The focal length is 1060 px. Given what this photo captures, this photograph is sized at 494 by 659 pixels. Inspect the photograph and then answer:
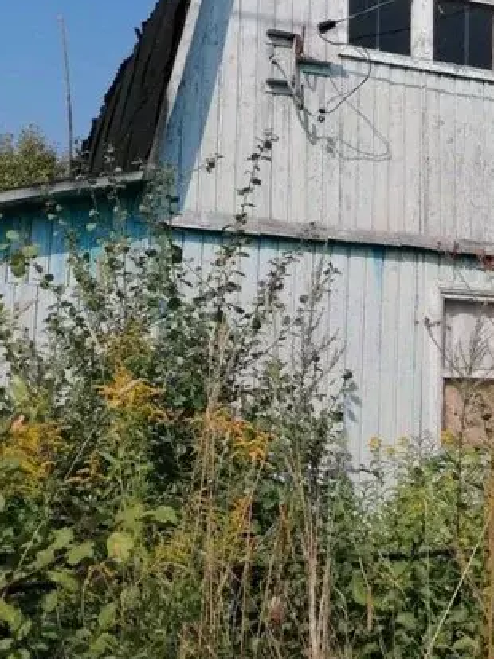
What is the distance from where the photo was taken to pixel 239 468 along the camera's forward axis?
11.9ft

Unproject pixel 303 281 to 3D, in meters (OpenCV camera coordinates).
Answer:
(0.44, -0.37, 8.18)

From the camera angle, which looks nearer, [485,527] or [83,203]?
[485,527]

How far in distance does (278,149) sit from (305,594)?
5723 mm

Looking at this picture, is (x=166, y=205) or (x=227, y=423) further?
(x=166, y=205)

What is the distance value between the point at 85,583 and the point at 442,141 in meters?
7.06

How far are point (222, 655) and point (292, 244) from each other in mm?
5676

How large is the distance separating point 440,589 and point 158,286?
12.2 ft

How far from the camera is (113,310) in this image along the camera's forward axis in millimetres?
6740

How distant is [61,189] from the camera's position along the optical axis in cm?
737

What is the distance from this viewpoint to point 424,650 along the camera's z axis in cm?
291

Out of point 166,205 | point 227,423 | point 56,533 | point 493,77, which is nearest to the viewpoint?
point 56,533

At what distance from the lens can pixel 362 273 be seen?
8402 mm

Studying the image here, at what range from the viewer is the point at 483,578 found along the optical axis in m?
2.74

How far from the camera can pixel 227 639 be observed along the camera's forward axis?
8.65ft

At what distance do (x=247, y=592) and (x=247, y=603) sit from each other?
3 cm

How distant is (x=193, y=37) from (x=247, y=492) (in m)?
5.52

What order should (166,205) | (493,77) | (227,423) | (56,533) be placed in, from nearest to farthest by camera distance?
1. (56,533)
2. (227,423)
3. (166,205)
4. (493,77)

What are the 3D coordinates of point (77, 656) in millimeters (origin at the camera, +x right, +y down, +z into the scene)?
(-386, 746, 2494)

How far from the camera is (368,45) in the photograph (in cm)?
866

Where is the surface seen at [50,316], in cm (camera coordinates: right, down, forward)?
(-120, -8, 660)

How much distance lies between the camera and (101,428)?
12.4 ft

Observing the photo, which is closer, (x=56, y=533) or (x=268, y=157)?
(x=56, y=533)
